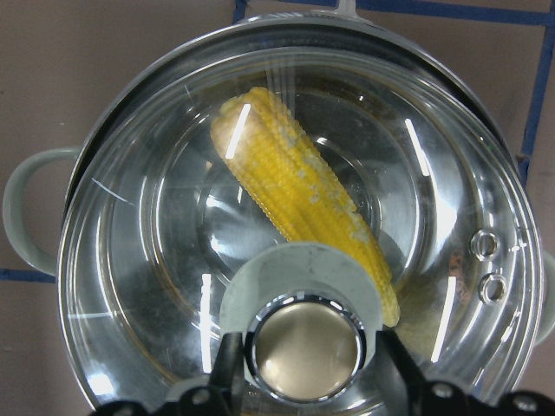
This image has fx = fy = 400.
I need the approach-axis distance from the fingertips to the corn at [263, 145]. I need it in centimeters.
7.8 cm.
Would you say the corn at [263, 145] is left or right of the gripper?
Left.
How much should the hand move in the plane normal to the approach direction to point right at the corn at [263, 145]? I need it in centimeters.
2.1 cm to the left; 8.5 cm up.
